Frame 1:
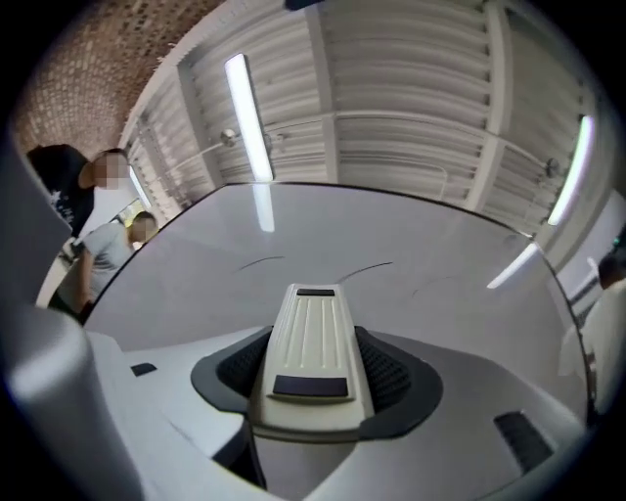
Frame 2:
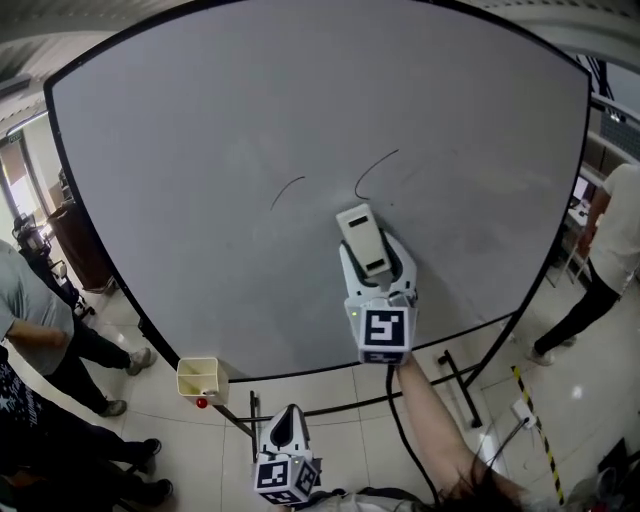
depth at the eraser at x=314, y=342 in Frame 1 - 3 in
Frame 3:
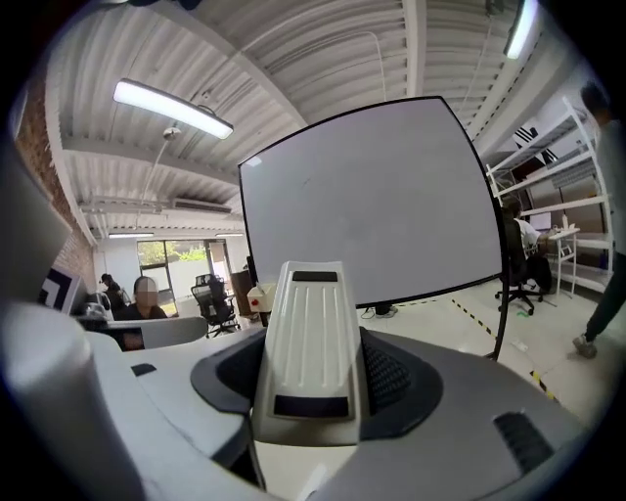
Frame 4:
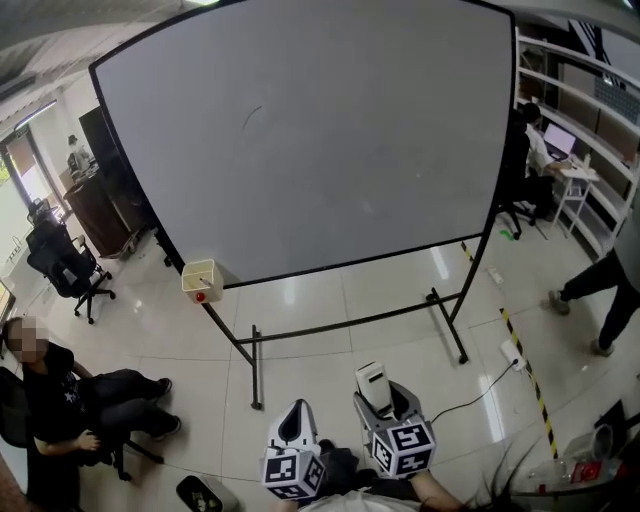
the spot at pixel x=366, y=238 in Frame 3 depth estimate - 22 in
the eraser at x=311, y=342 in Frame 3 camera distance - 3 in
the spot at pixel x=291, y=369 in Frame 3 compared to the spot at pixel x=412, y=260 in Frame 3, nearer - the spot at pixel x=291, y=369 in Frame 3
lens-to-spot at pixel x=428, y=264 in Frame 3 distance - 19 in
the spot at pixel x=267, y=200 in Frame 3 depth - 28 in
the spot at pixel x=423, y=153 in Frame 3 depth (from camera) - 18 in
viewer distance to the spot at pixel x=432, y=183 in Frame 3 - 18 in
